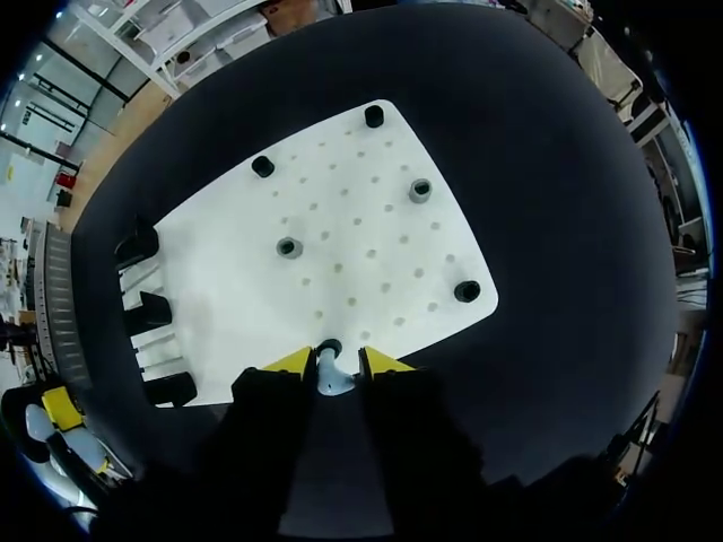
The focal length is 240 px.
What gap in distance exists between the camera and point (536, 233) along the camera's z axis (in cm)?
12.1

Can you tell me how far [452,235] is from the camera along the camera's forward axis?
0.125 meters

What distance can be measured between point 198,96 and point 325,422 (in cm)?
33.9

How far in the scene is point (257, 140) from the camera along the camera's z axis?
158 mm

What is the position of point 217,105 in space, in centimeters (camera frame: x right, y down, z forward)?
(-12.9, -15.8, 17.4)

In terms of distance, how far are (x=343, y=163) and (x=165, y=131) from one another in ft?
0.768

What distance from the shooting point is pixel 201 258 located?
147mm

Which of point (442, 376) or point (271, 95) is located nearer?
point (442, 376)

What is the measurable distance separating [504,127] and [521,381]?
7.21 inches

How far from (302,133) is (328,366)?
145 mm

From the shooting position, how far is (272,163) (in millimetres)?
147

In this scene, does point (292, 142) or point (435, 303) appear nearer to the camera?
point (435, 303)

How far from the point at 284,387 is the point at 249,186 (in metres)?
0.129

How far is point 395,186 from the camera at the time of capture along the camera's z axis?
0.435 feet

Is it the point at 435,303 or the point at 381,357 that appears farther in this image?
the point at 435,303

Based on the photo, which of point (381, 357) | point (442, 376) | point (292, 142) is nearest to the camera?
point (381, 357)

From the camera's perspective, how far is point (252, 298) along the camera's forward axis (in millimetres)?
138

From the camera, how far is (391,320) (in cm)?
12.5

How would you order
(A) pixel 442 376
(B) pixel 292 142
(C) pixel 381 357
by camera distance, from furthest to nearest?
(B) pixel 292 142 > (A) pixel 442 376 > (C) pixel 381 357

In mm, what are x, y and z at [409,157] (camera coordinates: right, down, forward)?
(38, -65, 133)

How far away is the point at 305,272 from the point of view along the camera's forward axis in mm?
134

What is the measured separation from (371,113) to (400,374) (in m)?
0.144

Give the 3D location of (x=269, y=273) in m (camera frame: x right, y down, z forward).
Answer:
(-0.046, 0.006, 0.138)
